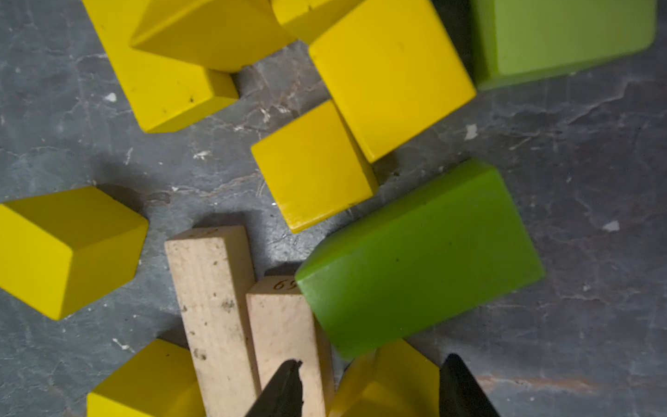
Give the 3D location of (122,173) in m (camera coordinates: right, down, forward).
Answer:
(-0.083, -0.013, 0.135)

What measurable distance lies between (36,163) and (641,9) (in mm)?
206

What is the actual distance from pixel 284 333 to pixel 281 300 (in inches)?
0.49

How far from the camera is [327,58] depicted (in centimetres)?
7.4

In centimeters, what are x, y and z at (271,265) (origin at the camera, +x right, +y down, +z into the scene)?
(-2.4, 2.1, 12.7)

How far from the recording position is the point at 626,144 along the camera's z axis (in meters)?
0.09

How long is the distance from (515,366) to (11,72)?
223 mm

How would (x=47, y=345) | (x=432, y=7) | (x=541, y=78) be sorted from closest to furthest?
(x=432, y=7) → (x=541, y=78) → (x=47, y=345)

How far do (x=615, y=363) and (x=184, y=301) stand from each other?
0.16 metres

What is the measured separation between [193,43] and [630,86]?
4.81 inches

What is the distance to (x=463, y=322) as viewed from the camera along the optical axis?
0.11m

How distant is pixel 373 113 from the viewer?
7.5 cm

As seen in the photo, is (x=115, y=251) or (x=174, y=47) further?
(x=115, y=251)

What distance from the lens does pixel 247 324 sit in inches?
4.79

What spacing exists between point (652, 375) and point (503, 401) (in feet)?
0.17

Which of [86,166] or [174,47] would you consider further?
[86,166]

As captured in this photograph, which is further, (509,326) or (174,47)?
(509,326)

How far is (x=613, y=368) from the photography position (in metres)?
0.10

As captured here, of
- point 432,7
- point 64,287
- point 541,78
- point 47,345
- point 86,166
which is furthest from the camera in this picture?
point 47,345

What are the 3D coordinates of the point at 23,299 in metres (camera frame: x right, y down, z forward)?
(-0.105, 0.029, 0.120)

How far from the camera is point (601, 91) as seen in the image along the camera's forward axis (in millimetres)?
84

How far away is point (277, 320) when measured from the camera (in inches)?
4.50

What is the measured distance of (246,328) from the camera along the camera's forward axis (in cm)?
12.2
